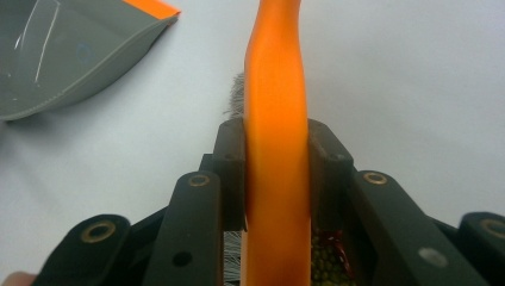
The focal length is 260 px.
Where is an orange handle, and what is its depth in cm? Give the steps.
Location: (275, 243)
Opposite edges: (247, 143), (306, 143)
Size in pixels = 306 − 247 = 59 px
Actual size ≈ 2.0 cm
Depth = focal length × actual size ÷ size in pixels = 260 × 2.0 ÷ 59 = 8.8 cm
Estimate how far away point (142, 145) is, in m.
0.179
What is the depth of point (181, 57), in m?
0.189
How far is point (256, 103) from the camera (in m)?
0.080
